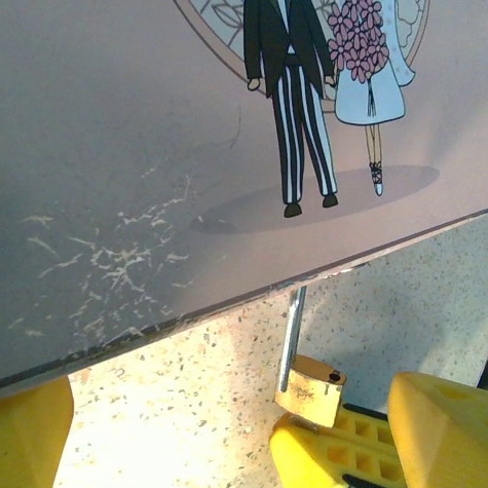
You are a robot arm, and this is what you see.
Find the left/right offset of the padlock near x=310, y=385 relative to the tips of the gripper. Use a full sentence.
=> The lateral offset of the padlock near x=310, y=385 from the gripper fingertips is 3.6 centimeters right.
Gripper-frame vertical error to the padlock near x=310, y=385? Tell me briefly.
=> Move 6.3 centimeters down.
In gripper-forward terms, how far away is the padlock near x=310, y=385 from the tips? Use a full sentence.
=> For the fingertips to be even with the padlock near x=310, y=385, the arm must advance 6.3 centimeters.
